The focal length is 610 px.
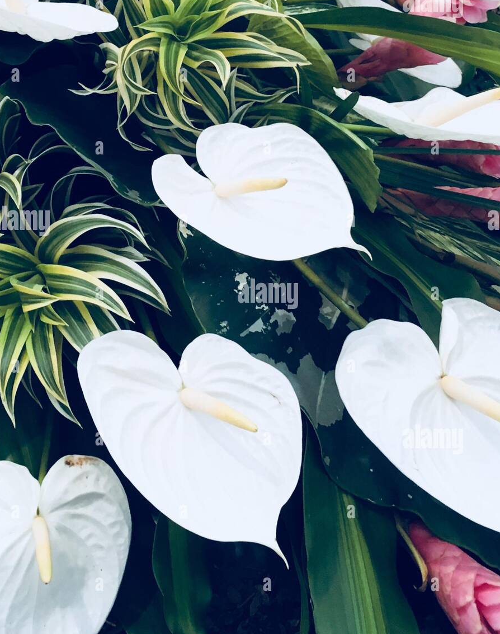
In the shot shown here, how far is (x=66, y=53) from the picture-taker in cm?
52

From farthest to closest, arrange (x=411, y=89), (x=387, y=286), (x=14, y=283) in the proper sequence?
(x=411, y=89), (x=387, y=286), (x=14, y=283)

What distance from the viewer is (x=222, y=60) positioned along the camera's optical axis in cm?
46

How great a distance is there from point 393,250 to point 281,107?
6.0 inches

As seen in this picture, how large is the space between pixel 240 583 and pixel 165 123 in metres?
0.38

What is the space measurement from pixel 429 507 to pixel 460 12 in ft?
1.46

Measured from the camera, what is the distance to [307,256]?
0.48 meters

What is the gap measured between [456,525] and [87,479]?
11.0 inches

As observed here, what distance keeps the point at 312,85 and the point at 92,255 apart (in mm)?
240

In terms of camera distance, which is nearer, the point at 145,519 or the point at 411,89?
the point at 145,519

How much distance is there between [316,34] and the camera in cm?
61

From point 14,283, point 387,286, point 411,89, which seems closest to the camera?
point 14,283

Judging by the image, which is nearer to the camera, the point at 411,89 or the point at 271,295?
the point at 271,295

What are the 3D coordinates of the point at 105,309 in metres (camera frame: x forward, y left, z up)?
(0.45, 0.11, 0.01)

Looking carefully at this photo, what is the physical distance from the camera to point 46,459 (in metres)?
0.46

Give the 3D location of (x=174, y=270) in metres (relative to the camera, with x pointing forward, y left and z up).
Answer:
(0.48, 0.06, 0.04)

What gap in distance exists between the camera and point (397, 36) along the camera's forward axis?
1.71 feet

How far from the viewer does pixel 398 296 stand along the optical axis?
515mm

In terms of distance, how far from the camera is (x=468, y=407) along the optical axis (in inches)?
17.6

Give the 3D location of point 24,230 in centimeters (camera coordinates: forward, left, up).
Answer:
(48, 18, 7)

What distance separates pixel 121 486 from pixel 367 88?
44 cm

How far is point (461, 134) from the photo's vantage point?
45cm
